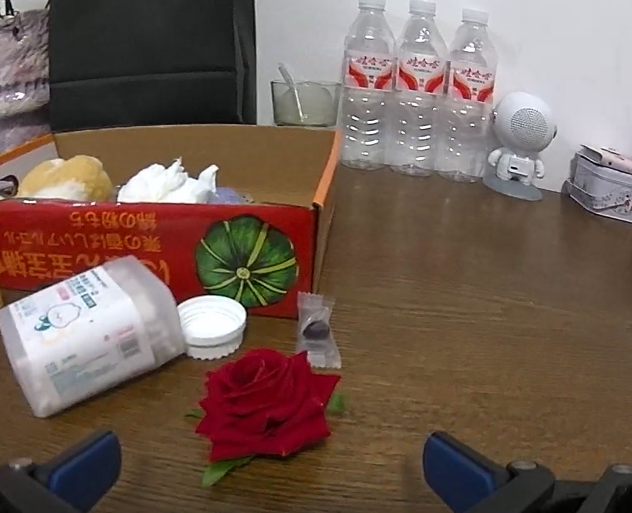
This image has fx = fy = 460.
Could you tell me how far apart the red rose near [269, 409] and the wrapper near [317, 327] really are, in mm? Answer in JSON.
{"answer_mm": 87}

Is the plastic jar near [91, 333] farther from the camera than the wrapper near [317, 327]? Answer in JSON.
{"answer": false}

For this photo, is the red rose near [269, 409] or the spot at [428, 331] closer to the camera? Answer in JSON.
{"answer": "red rose near [269, 409]"}

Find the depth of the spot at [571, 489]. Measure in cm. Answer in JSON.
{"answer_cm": 8}

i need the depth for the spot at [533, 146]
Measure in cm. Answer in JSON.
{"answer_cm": 53}

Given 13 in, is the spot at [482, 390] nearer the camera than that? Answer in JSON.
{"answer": true}

